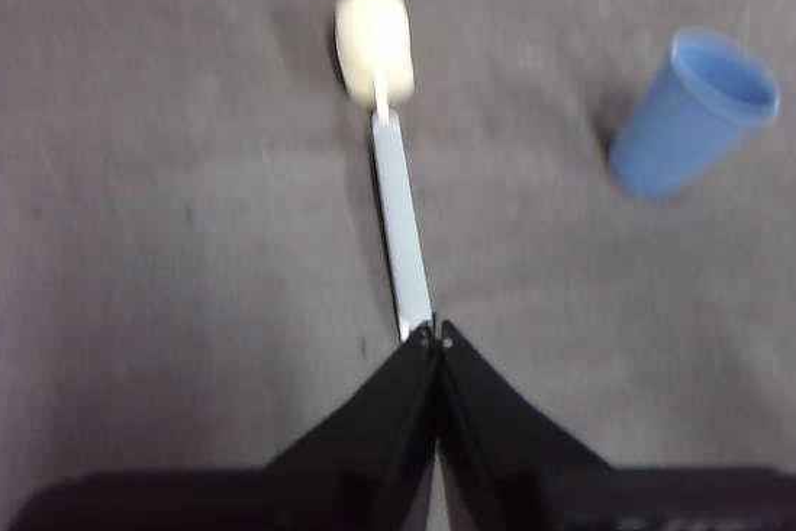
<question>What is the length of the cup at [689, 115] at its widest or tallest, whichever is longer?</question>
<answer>The longest measurement of the cup at [689, 115] is around 12.2 cm.</answer>
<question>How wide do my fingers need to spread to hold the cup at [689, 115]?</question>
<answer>The cup at [689, 115] measures 6.9 cm across.</answer>
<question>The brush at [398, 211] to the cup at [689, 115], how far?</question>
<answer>The direct distance between the brush at [398, 211] and the cup at [689, 115] works out to 20.9 cm.</answer>
